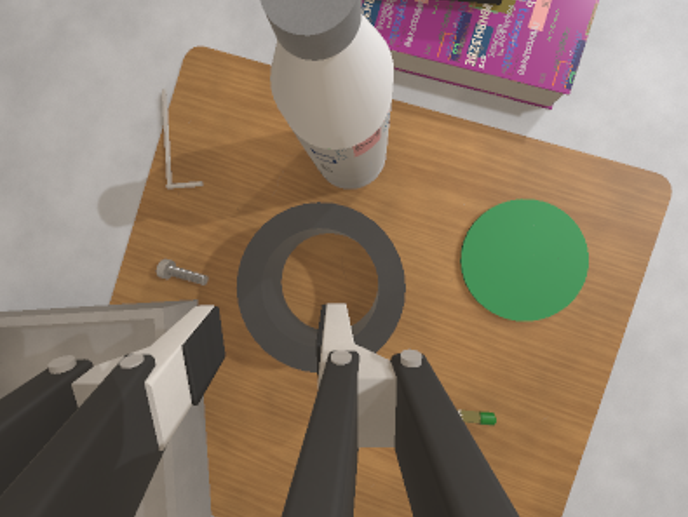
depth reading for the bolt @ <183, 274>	268 millimeters.
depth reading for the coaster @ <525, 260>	251 millimeters.
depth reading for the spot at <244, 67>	274 millimeters.
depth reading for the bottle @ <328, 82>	125 millimeters.
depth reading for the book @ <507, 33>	233 millimeters.
